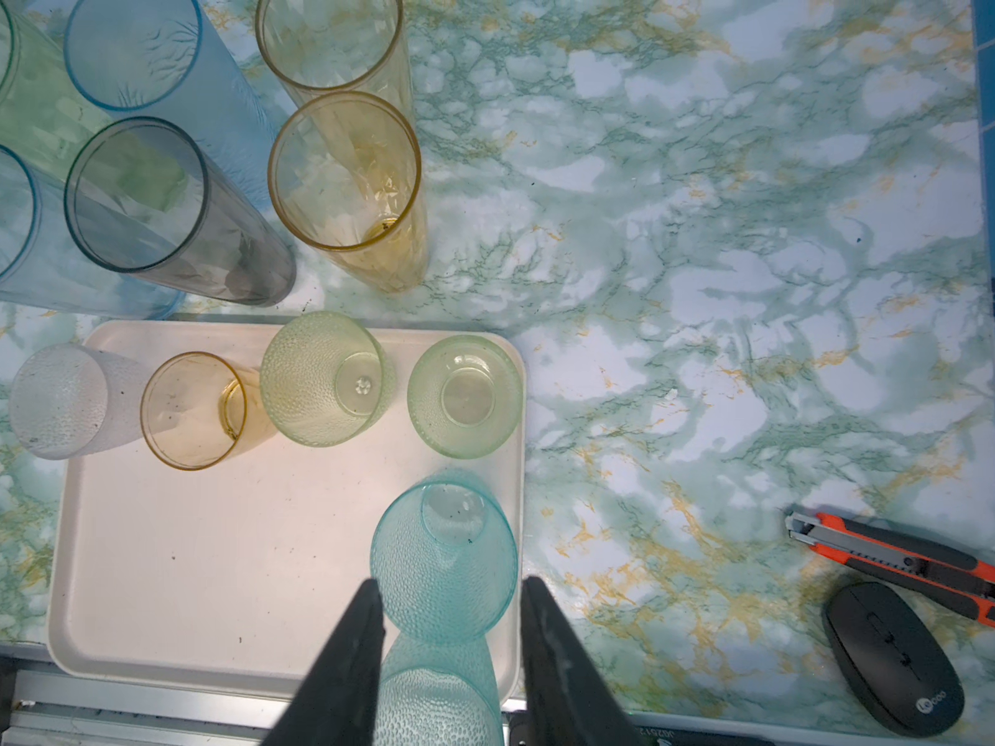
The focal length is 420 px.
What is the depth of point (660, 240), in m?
0.346
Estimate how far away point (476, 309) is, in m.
0.351
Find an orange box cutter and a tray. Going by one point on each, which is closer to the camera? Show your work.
Orange box cutter: pixel (907, 561), depth ≈ 30.0 cm
Tray: pixel (211, 568), depth ≈ 34.2 cm
Depths: 30.0 < 34.2
Answer: orange box cutter
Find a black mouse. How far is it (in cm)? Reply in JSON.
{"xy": [898, 672], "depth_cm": 28.1}
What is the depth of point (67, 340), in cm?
37.3
